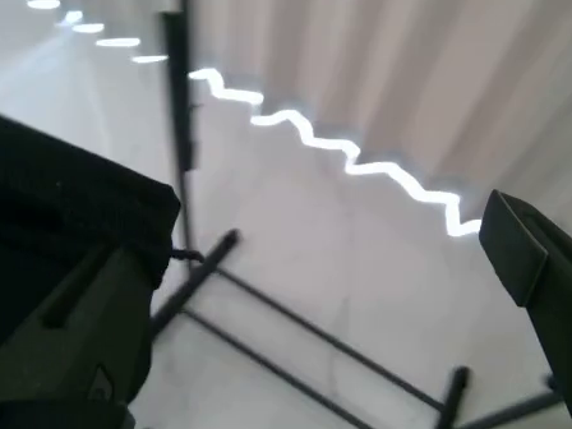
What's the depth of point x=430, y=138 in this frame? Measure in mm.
From the viewpoint of this photo, point x=430, y=138 is 1253 millimeters away.
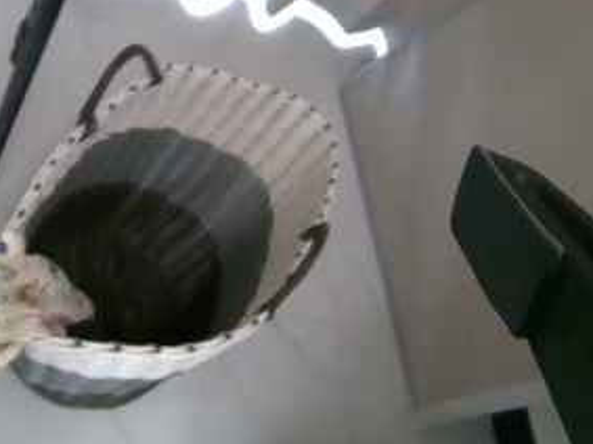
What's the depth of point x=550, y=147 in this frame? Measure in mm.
From the viewpoint of this photo, point x=550, y=147 is 1315 millimeters away.
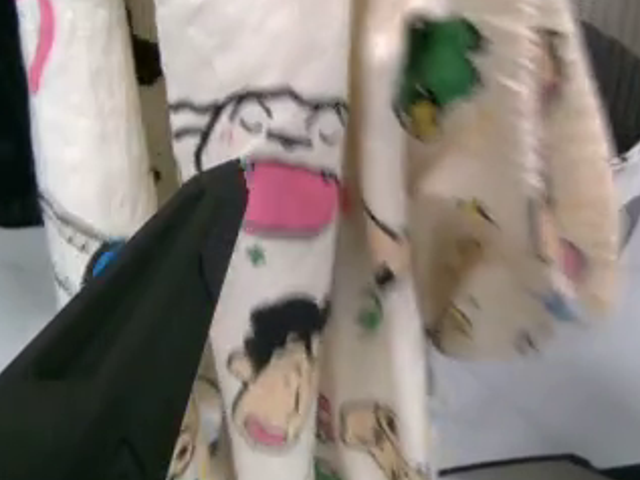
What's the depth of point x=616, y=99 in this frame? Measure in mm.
From the viewpoint of this photo, point x=616, y=99 is 983 millimeters away.
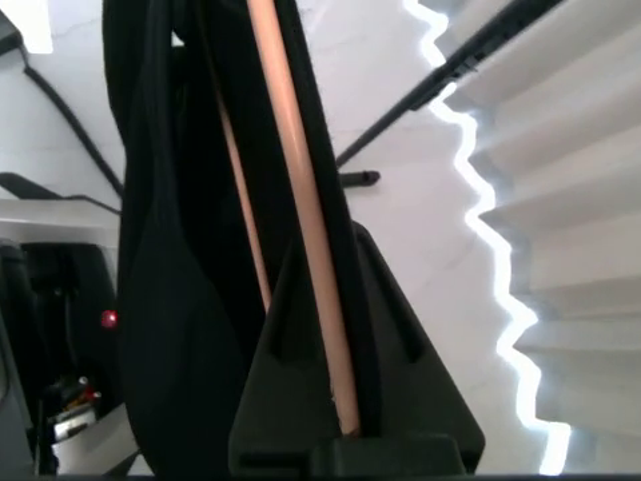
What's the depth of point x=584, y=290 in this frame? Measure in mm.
From the viewpoint of this photo, point x=584, y=290 is 1302 millimeters away.
